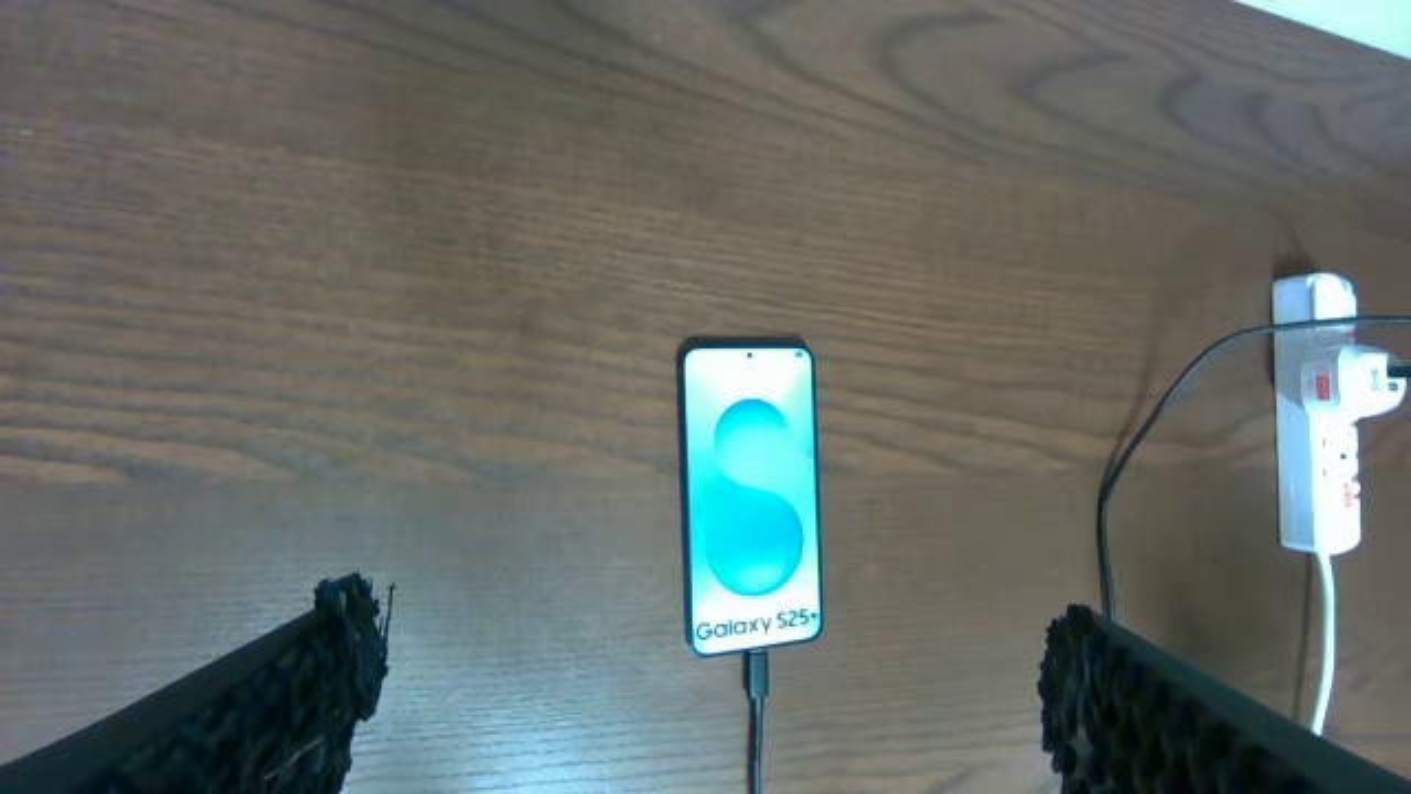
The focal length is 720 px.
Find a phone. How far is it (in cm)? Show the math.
Pixel: (752, 539)
Endpoints: (745, 341), (755, 647)
Apparent size = sqrt((755 - 745)**2 + (647 - 341)**2) = 306 px
Real size ~ 15.9 cm
Depth = focal length * real size / apparent size = 720 * 15.9 / 306 = 37.4 cm
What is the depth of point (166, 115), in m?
0.293
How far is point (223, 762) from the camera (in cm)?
7.1
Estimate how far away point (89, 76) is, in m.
0.284
